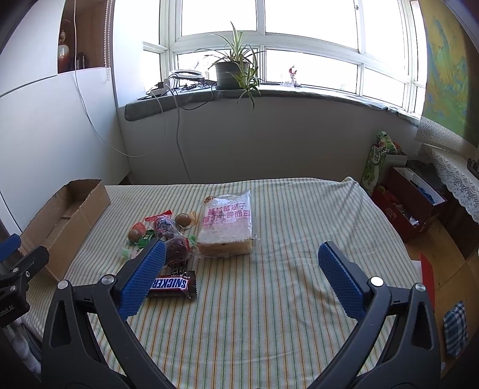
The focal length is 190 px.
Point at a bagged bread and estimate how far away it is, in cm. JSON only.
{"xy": [225, 234], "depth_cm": 25.6}
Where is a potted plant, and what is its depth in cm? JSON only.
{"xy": [240, 79], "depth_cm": 49.6}
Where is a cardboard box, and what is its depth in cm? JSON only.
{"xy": [89, 200], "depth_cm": 28.6}
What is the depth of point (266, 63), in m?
1.16
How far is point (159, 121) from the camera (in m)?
0.66
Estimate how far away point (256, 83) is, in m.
0.49
